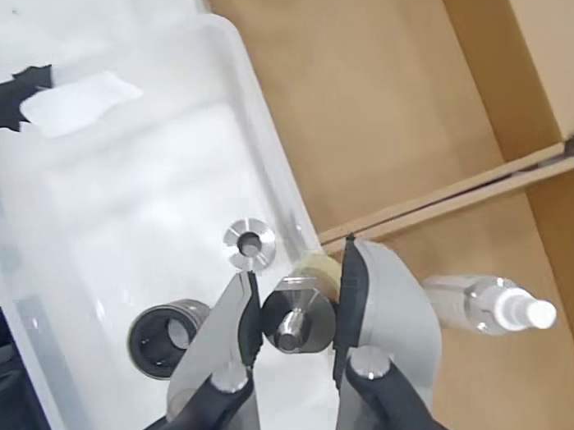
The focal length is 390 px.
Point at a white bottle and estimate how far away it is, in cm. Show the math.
Location: (475, 303)
Edges: (486, 334), (491, 276)
Apparent size = √((491 - 486)² + (334 - 276)²) = 58 px
True size ≈ 3.7 cm
Distance = focal length × true size / apparent size = 390 × 3.7 / 58 = 24.9 cm
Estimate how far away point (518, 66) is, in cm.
29.7
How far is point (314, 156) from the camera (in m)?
0.335
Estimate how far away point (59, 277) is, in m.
0.326
